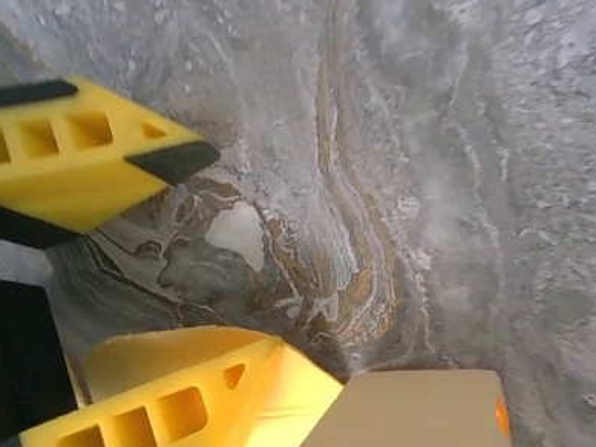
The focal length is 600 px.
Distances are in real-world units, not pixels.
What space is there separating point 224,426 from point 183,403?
1.2 centimetres

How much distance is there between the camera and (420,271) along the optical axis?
16.6cm

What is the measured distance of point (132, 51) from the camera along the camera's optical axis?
7.75 inches

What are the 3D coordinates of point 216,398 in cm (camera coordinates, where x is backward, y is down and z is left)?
(-14.4, 4.3, 2.0)

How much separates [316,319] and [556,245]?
7.1 centimetres

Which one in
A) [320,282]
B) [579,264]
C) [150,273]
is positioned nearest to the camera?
[579,264]

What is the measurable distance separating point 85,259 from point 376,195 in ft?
0.346

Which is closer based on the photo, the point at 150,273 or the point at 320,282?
the point at 320,282

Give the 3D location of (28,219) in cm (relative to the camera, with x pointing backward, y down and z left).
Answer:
(-17.8, -0.1, 7.8)

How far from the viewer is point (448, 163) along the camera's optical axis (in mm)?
161

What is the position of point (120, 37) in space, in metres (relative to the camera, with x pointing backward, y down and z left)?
(-0.198, -0.059, 0.056)

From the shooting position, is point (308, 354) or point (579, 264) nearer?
point (579, 264)

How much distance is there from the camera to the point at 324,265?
17.7 cm

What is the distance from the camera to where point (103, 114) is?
16.4cm

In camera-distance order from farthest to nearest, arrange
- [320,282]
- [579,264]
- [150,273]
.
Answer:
1. [150,273]
2. [320,282]
3. [579,264]

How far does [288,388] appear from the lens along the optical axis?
182mm

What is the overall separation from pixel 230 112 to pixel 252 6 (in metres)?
0.031

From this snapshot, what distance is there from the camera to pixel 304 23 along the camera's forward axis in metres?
0.174

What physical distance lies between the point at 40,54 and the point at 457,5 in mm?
139

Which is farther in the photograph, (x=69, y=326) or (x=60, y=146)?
(x=69, y=326)

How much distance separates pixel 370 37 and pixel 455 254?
0.212 ft

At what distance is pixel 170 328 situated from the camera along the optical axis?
19.9cm

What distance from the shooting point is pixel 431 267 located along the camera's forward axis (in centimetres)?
16.4
